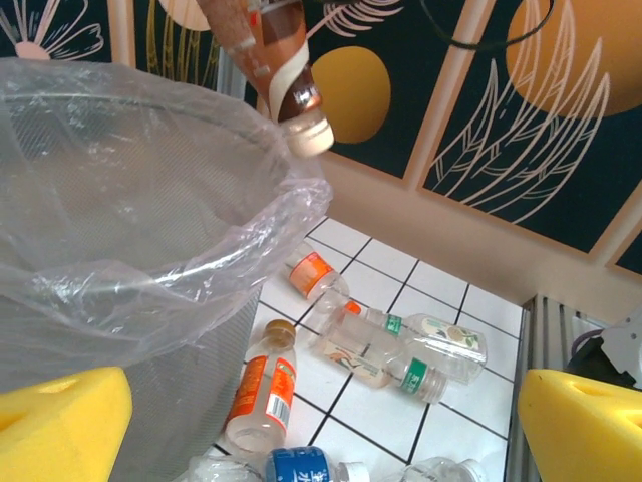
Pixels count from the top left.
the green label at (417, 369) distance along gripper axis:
0.29 m
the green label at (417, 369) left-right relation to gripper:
right
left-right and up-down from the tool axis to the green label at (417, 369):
0.12 m right; 0.27 m down
